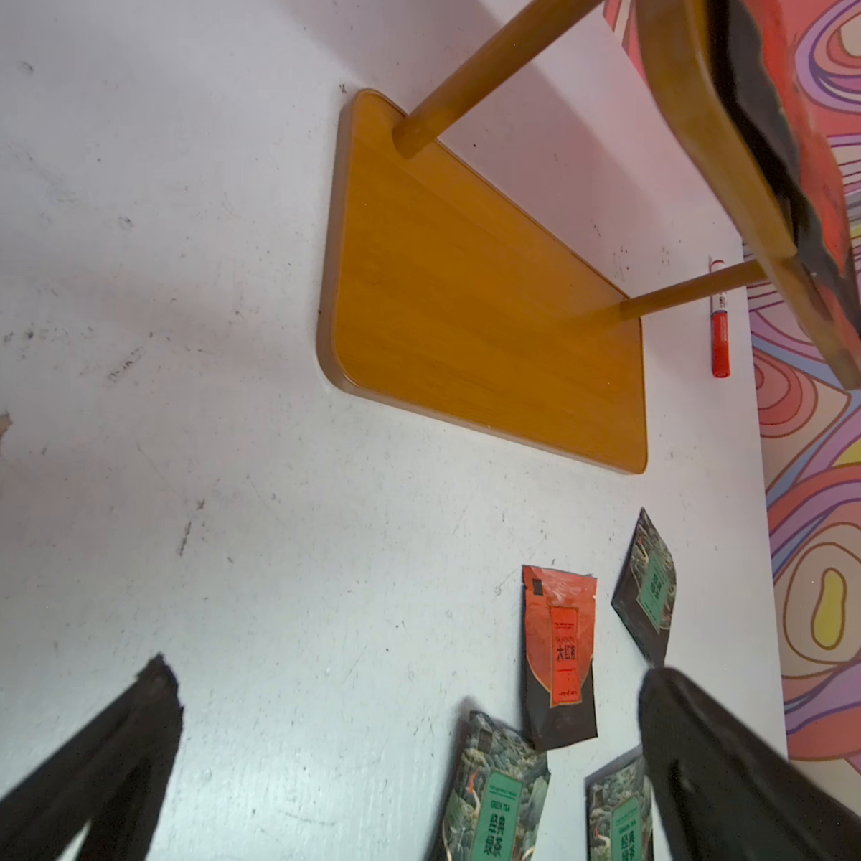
[request] What is the distance between the camera and the green tea bag at pixel 495,799, in centimetres? Round it.
[reply] 23
[request] how much to move the arm left or right and up or down so it lines up with the green tea bag at pixel 495,799
Report lengths in centimetres. Round it. Count right and down as positive.
[reply] +4, +16
